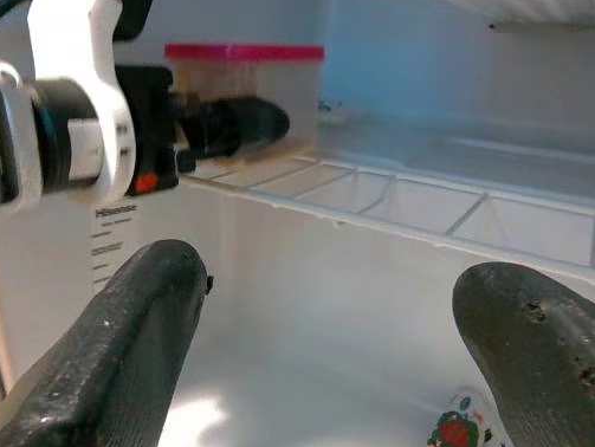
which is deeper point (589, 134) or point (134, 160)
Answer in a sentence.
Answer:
Between point (589, 134) and point (134, 160), the one lying at greater depth is point (589, 134).
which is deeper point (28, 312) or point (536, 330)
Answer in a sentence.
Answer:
Between point (28, 312) and point (536, 330), the one lying at greater depth is point (28, 312).
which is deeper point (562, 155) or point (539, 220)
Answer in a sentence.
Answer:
Between point (562, 155) and point (539, 220), the one lying at greater depth is point (562, 155).
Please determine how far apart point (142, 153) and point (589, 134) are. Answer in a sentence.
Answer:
A string stretched from point (142, 153) to point (589, 134) would measure 33.4 cm.
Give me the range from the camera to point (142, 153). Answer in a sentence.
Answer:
Judging by eye, point (142, 153) is 20.7 cm from the camera.
